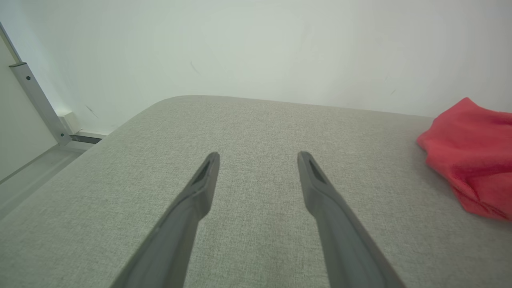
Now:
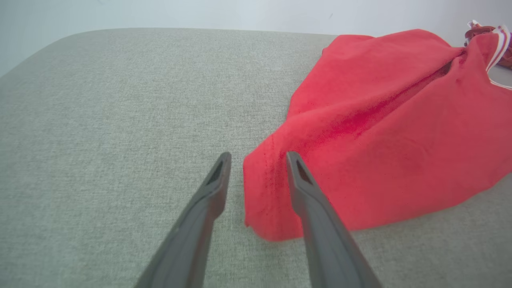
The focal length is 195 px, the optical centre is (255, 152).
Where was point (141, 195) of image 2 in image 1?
[236, 266]
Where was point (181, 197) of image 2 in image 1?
[270, 276]
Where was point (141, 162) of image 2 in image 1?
[236, 232]
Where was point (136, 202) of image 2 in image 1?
[232, 272]
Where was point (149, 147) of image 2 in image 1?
[243, 219]
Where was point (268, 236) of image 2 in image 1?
out of view
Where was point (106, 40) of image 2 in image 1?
[204, 108]
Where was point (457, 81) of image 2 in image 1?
out of view
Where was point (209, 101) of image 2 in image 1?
[293, 180]
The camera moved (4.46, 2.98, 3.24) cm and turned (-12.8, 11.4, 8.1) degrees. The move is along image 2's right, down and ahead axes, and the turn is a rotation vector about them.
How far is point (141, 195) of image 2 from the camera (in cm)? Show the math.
Same point in image 1: (236, 266)
Lens distortion: small
Without the rotation = (236, 266) rotated by (12.8, -11.4, -8.1) degrees = (212, 220)
Shift in x = 212 - 141 = 71 px
Pixels from centre = 212 - 255 = -43 px
Depth = (focal length * move right - pixels from centre * move ahead) / shift = (195 * 4.46 - (-43) * 3.24) / 71 = (869.7 - (-139.32)) / 71 = 1009.02 / 71 = 14.2 cm
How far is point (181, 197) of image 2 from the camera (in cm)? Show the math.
Same point in image 1: (270, 276)
Lens distortion: small
Without the rotation = (270, 276) rotated by (12.8, -11.4, -8.1) degrees = (244, 221)
Shift in x = 244 - 181 = 63 px
Pixels from centre = 244 - 255 = -11 px
Depth = (focal length * move right - pixels from centre * move ahead) / shift = (195 * 4.46 - (-11) * 3.24) / 63 = (869.7 - (-35.64)) / 63 = 905.34 / 63 = 14.4 cm
